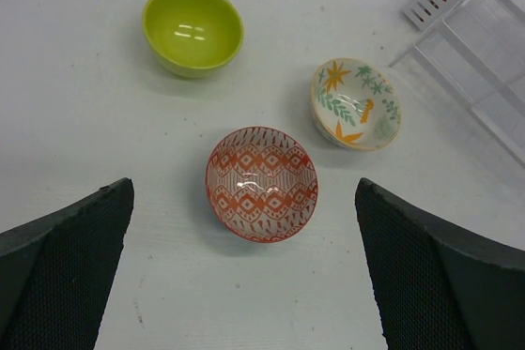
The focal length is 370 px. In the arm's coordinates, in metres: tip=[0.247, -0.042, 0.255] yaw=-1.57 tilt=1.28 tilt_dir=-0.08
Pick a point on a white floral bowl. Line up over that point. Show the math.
White floral bowl: pixel (353, 98)
Spot straight below the gripper: (179, 264)
Error right in the image: about 0.203 m
Error up in the image: about 0.213 m
Image right, in the arm's axes = (cos(yaw), sin(yaw)) = (cos(-1.57), sin(-1.57)) = (0.001, -1.000)
Image up, in the arm's axes = (-sin(yaw), cos(yaw)) = (1.000, 0.001)
Move = error right * image right + error up * image up = 0.203 * (0.001, -1.000) + 0.213 * (1.000, 0.001) = (0.213, -0.203) m
Target = tip + move = (0.247, -0.042) + (0.213, -0.203) = (0.460, -0.245) m
Distance to move = sqrt(0.213^2 + (-0.203)^2) = 0.294 m
Already lined up (within 0.02 m)? 0.294 >= 0.02, so no
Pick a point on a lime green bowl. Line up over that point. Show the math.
Lime green bowl: pixel (193, 26)
Spot straight below the gripper: (179, 264)
Error right in the image: about -0.013 m (measured in the arm's xy plane; from this camera angle, the point appears right of the landing spot)
Error up in the image: about 0.268 m
Image right, in the arm's axes = (cos(yaw), sin(yaw)) = (cos(-1.57), sin(-1.57)) = (0.001, -1.000)
Image up, in the arm's axes = (-sin(yaw), cos(yaw)) = (1.000, 0.001)
Move = error right * image right + error up * image up = -0.013 * (0.001, -1.000) + 0.268 * (1.000, 0.001) = (0.268, 0.013) m
Target = tip + move = (0.247, -0.042) + (0.268, 0.013) = (0.515, -0.029) m
Distance to move = sqrt(0.268^2 + 0.013^2) = 0.268 m
Already lined up (within 0.02 m)? 0.268 >= 0.02, so no
